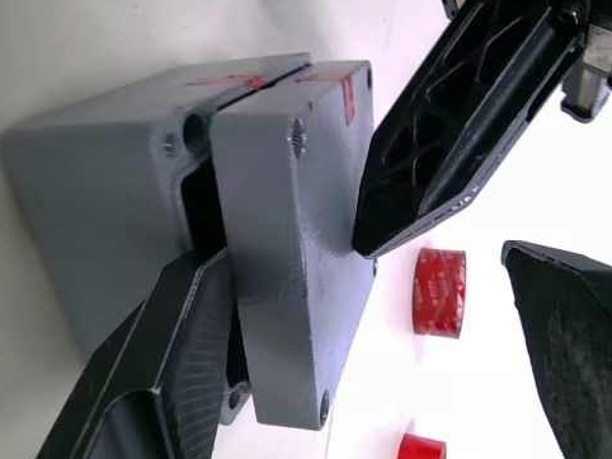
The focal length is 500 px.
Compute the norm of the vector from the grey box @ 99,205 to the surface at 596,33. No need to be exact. 4 in
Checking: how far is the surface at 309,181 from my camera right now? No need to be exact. 4 in
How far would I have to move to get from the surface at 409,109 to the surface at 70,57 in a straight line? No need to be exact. 3 in
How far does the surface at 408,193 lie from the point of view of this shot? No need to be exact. 4 in
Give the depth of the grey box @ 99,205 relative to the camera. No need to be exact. 3 in
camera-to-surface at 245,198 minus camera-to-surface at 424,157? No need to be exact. -1 in
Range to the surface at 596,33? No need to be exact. 4 in
